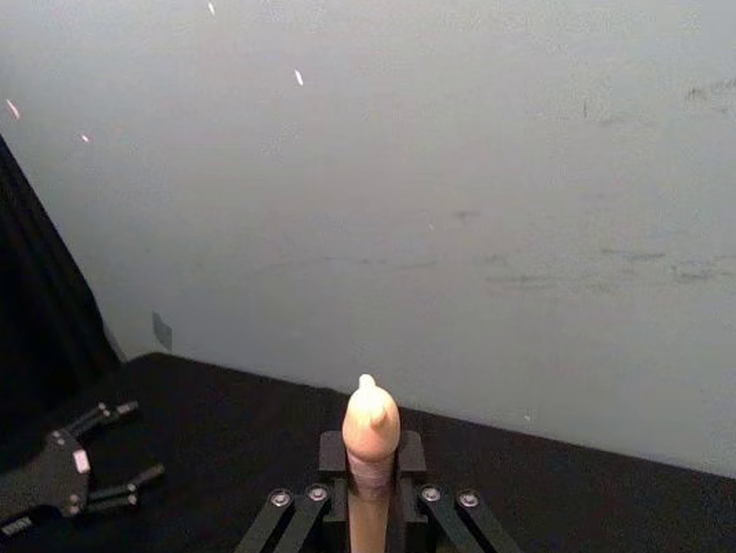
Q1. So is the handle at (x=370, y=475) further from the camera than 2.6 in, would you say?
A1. yep

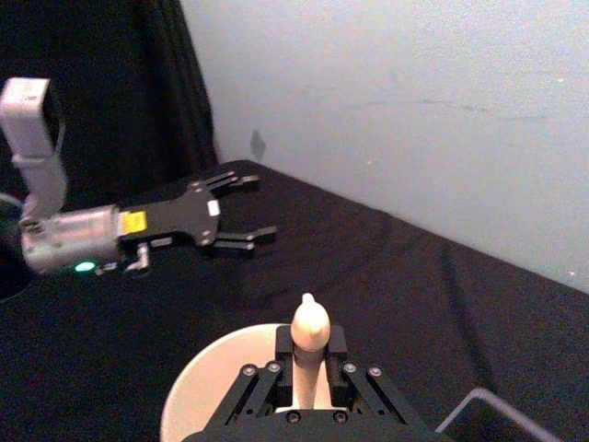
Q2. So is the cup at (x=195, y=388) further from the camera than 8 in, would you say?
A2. yep

